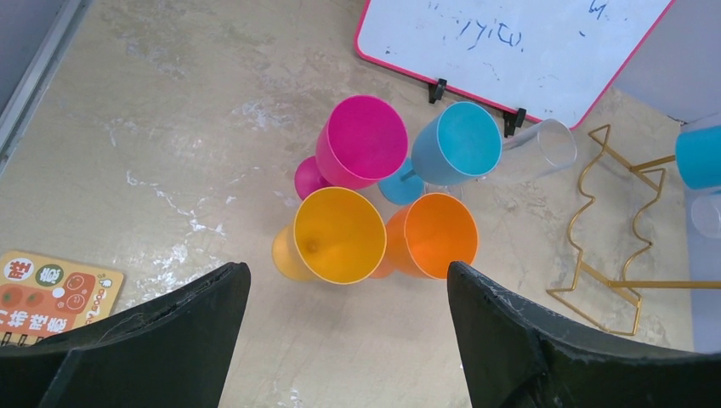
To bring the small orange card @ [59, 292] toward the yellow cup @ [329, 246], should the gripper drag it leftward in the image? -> no
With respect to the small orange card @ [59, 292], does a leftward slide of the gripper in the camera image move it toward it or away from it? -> toward it
